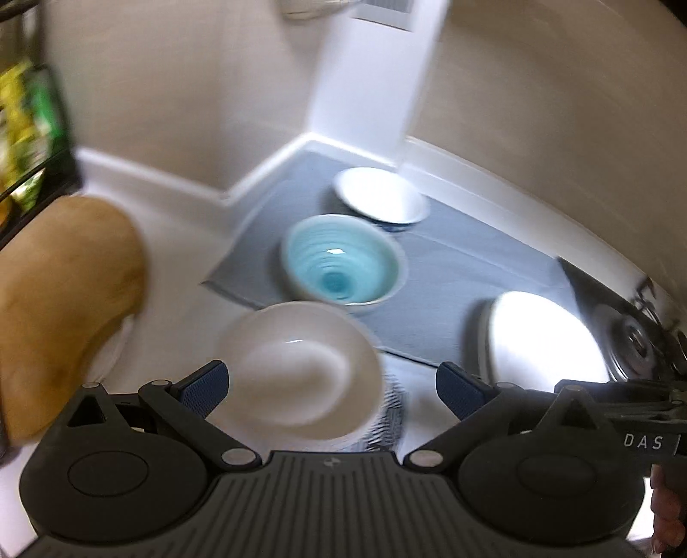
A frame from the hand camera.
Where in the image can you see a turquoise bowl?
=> (341,262)
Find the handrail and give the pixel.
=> I can't spot any handrail.
